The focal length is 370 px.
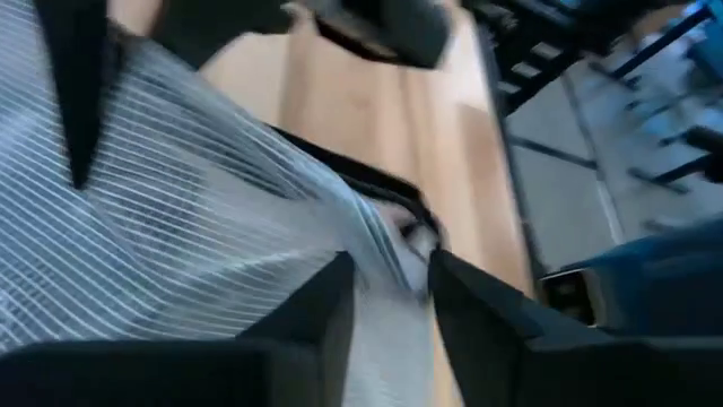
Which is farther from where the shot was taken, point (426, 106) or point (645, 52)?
point (645, 52)

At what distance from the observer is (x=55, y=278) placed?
153 millimetres

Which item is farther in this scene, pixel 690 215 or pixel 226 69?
pixel 690 215

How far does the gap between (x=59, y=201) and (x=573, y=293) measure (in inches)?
12.69

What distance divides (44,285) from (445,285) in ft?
0.55

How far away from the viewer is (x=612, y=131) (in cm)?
256.9

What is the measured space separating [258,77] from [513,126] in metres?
2.03

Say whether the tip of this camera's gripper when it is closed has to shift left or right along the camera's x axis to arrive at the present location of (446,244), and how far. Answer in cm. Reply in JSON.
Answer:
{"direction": "right", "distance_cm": 5.5}

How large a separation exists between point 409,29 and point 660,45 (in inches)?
145.69

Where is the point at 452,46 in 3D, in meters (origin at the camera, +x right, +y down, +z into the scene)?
(0.102, -0.184, 0.420)

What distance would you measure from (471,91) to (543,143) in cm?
196.7

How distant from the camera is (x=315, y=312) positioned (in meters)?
0.07

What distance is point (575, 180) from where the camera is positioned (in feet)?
6.88

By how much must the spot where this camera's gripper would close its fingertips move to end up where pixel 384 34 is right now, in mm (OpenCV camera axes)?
(-3, -75, 8)

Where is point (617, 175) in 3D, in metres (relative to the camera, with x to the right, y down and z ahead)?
(1.625, -0.199, 2.325)

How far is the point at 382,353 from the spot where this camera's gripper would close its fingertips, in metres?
0.11

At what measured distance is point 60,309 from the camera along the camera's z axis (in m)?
0.15

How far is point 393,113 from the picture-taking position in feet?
1.08

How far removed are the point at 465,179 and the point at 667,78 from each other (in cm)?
369.1

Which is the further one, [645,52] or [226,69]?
[645,52]

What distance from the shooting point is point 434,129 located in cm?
34.5

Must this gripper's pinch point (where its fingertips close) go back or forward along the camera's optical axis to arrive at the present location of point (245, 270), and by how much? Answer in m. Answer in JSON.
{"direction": "forward", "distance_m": 0.063}

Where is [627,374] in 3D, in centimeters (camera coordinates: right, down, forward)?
(2.8, 1.8, 3.8)

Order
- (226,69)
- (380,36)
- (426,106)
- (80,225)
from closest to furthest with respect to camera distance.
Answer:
(380,36) → (80,225) → (226,69) → (426,106)

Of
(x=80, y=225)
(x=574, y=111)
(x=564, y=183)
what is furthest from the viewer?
(x=574, y=111)

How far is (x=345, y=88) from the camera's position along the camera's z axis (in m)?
0.32

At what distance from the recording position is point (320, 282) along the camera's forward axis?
0.264 feet
